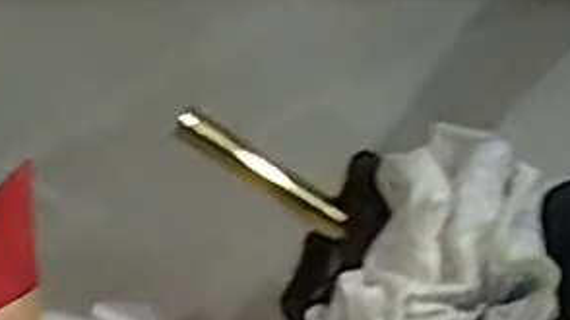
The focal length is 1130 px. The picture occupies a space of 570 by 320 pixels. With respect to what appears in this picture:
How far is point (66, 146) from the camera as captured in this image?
484 millimetres

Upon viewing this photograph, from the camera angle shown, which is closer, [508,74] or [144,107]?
[508,74]

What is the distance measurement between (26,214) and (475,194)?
0.20m

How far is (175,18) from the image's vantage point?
0.44 meters

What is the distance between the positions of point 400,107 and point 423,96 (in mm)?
11

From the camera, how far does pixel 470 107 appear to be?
42.1 centimetres

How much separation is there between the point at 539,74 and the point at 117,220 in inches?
7.81

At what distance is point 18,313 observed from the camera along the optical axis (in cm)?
46.0

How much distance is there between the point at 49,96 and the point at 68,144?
0.88 inches

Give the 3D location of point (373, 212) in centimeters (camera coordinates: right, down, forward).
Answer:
(2.8, 1.6, 35.2)

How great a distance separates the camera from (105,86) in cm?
46.8

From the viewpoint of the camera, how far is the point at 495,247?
0.33m

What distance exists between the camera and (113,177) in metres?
0.49

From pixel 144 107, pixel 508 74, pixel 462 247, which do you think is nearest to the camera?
pixel 462 247

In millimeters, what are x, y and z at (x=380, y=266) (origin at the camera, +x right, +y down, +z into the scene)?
(29, 32, 341)

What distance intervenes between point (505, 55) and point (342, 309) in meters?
0.12

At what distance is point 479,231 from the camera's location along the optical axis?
33.5 cm

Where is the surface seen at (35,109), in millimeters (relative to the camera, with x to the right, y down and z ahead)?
(-104, -21, 478)

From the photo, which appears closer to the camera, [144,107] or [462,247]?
[462,247]

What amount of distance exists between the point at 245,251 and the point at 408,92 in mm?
116

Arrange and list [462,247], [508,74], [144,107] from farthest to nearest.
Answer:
[144,107], [508,74], [462,247]

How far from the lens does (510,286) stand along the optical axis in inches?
13.12
